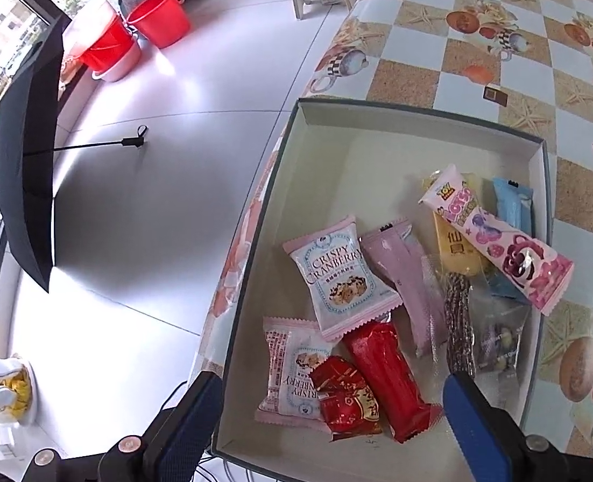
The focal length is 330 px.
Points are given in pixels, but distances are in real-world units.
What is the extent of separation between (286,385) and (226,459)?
0.247 ft

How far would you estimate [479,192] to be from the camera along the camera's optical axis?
0.236m

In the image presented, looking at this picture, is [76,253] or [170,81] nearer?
[76,253]

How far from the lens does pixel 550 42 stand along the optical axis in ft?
0.860

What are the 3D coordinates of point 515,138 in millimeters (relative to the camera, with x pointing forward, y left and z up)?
(216, -172, 91)

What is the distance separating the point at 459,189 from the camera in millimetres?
207

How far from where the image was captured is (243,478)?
30.23 inches

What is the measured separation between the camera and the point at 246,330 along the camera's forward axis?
9.21 inches

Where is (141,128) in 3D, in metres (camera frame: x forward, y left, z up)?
(1.267, 0.674, 0.499)

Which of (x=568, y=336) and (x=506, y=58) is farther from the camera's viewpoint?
(x=506, y=58)

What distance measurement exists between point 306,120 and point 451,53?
0.181 metres

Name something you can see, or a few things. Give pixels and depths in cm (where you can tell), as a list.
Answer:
- red bar (387,379): 19.7 cm
- Crispy Cranberry packet (338,277): 22.1 cm
- long pink bear-print packet (497,239): 18.4 cm
- shallow white box (384,159): 26.5 cm
- black umbrella (29,180)

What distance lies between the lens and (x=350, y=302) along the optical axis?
0.216m

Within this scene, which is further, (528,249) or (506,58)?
(506,58)

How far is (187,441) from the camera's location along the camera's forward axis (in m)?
0.074

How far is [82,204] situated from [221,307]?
1367mm

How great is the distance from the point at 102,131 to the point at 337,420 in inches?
67.18

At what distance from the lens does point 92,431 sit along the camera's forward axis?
3.090 ft
